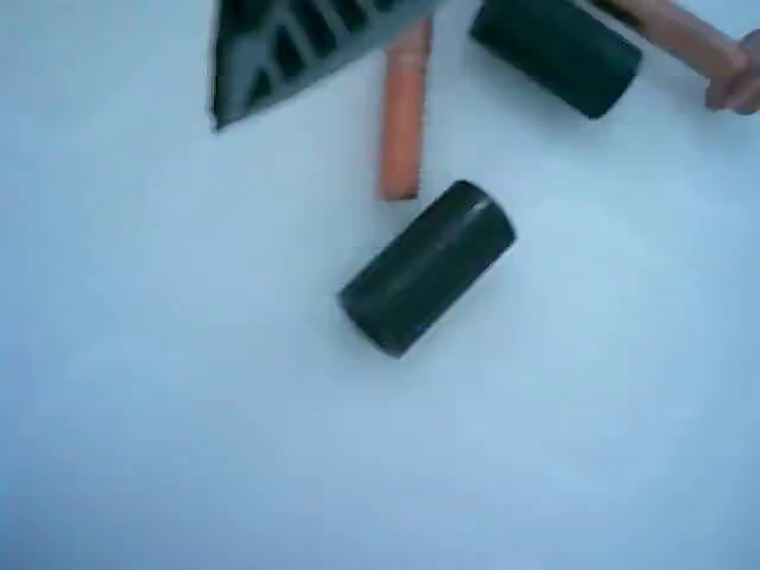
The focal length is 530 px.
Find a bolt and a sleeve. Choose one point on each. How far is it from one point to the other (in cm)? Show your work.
Bolt: at (404, 119), depth: about 21.9 cm
Sleeve: at (428, 267), depth: about 20.0 cm
Difference in the image plane: about 6.2 cm
Depth difference = 21.9 - 20.0 = 1.9 cm
Distance = sqrt(difference in the image plane^2 + depth difference^2) = sqrt(6.2^2 + 1.9^2) = 6.5 cm
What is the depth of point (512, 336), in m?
0.24
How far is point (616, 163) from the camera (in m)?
0.23
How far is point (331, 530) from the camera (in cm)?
25.5
